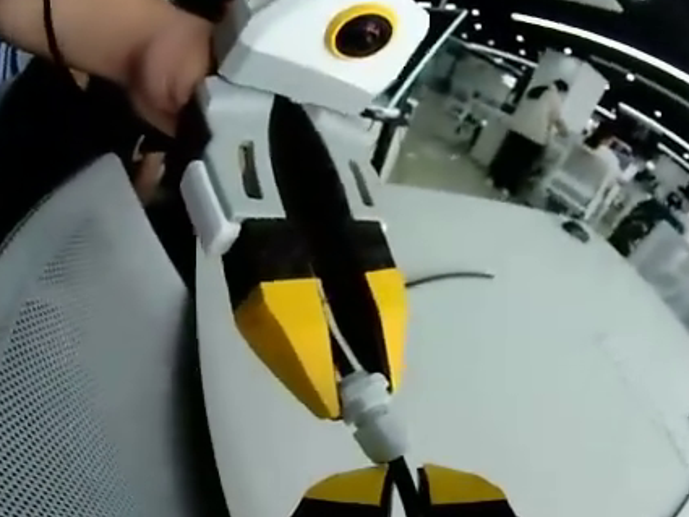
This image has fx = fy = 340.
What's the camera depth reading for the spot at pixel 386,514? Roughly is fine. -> 7 cm.
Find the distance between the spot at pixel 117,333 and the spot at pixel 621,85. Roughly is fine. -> 573 cm.
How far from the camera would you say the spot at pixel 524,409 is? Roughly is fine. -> 31 cm.
